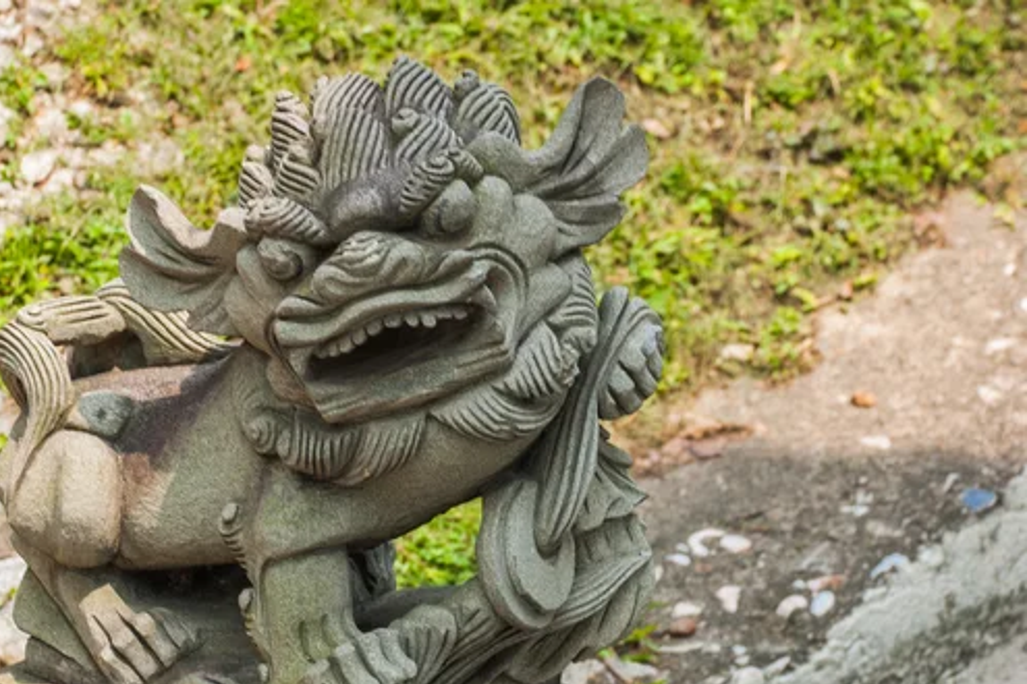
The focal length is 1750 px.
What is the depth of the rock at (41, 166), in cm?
496.5
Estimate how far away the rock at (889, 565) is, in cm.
450.8
